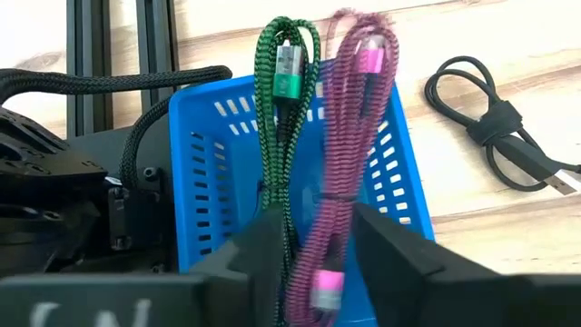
the blue basket located at [213, 183] left/right of gripper - Left
TCP advance needed to reach the blue basket located at [213, 183] - 70 millimeters
